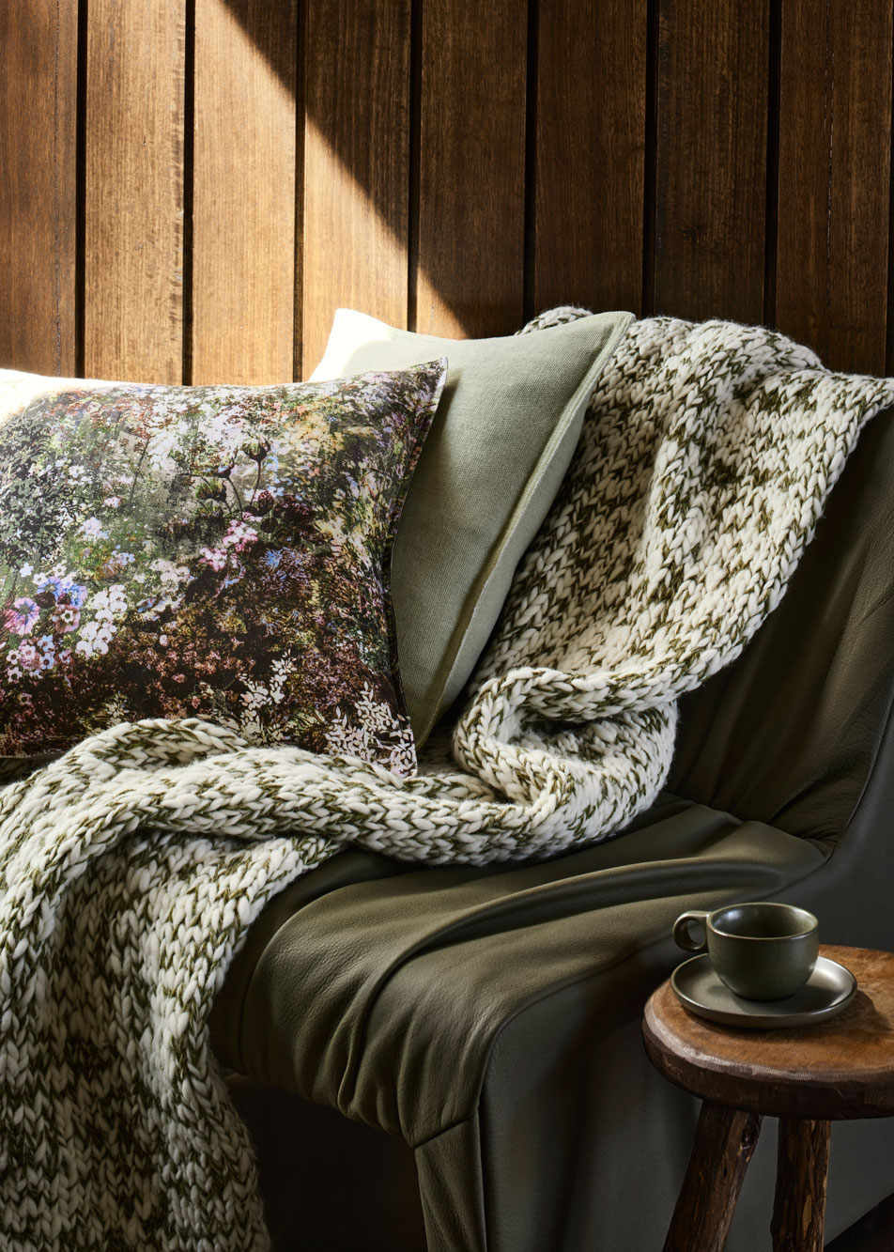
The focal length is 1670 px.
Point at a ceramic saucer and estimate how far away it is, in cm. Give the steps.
Pixel: (762, 1012)
Edge pixels: (674, 993), (852, 998)
Size in the image = sqrt((852 - 674)^2 + (998 - 993)^2) = 178 px
True size: about 14.8 cm
Distance = focal length * true size / size in the image = 1670 * 14.8 / 178 = 138.9 cm
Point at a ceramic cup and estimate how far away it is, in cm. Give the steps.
Pixel: (755, 947)
Edge pixels: (674, 929), (815, 959)
Size in the image = sqrt((815 - 674)^2 + (959 - 929)^2) = 144 px
True size: about 11.9 cm
Distance = focal length * true size / size in the image = 1670 * 11.9 / 144 = 138.0 cm
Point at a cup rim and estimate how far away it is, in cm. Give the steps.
Pixel: (764, 905)
Edge pixels: (705, 920), (818, 921)
Size in the image = sqrt((818 - 705)^2 + (921 - 920)^2) = 113 px
True size: about 9.4 cm
Distance = focal length * true size / size in the image = 1670 * 9.4 / 113 = 138.9 cm
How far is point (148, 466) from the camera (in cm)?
182.8
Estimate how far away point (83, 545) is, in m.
1.788
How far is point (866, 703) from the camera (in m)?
1.758
